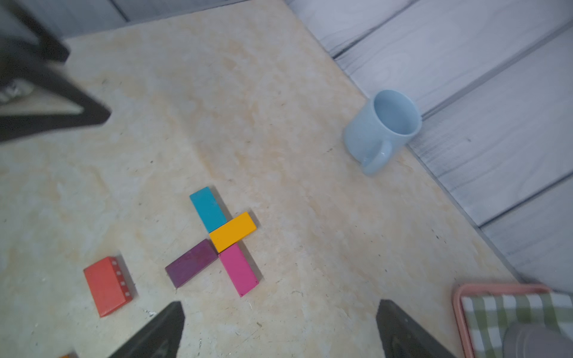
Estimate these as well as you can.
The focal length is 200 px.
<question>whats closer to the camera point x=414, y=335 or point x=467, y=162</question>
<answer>Point x=414, y=335.</answer>
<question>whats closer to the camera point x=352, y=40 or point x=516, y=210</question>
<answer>Point x=516, y=210.</answer>
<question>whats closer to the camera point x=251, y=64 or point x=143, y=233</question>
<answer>Point x=143, y=233.</answer>
